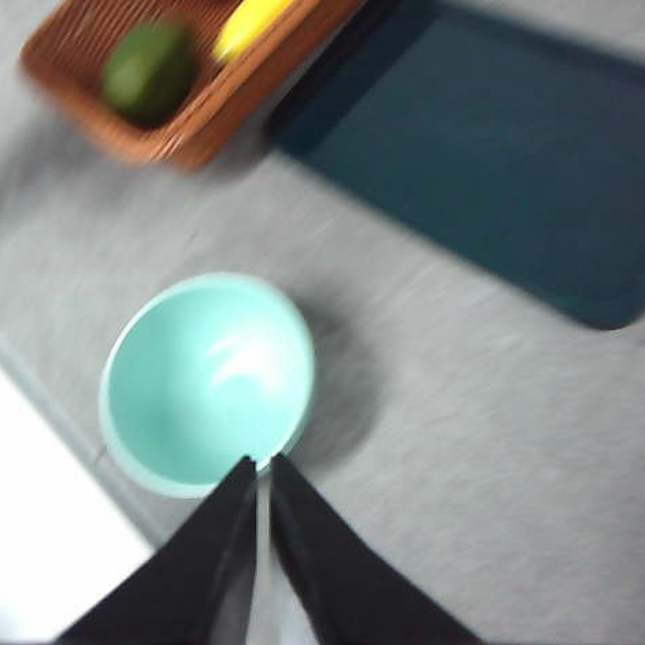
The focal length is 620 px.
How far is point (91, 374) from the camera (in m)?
0.418
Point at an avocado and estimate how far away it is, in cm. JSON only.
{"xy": [147, 76], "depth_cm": 44.7}
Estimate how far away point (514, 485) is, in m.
0.308
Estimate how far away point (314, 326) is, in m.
0.377
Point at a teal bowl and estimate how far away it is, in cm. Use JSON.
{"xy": [208, 382], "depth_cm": 38.1}
